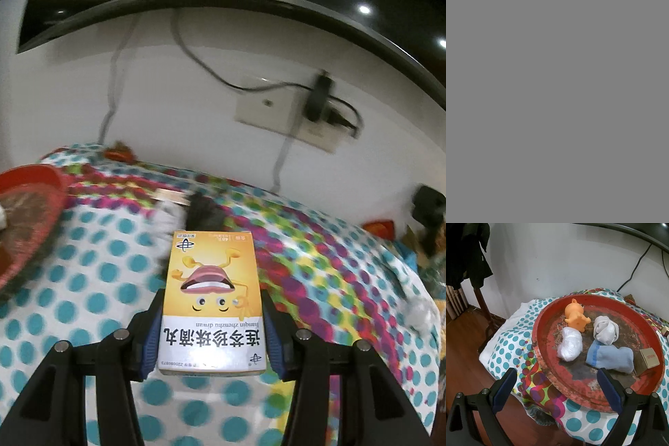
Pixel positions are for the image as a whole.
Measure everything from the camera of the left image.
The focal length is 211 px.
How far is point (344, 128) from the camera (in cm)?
25.3
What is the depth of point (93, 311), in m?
0.172
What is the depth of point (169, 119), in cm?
33.3
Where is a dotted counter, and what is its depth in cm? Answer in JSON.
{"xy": [85, 302], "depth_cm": 17.6}
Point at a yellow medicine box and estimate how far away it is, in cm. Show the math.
Position in the image: (212, 302)
Opposite edges: (163, 301), (261, 303)
Span in the image = √((261 − 163)² + (303 − 301)²) = 98 px
True span ≈ 5.0 cm
Depth = focal length × true span ÷ span in the image = 211 × 5.0 ÷ 98 = 10.8 cm
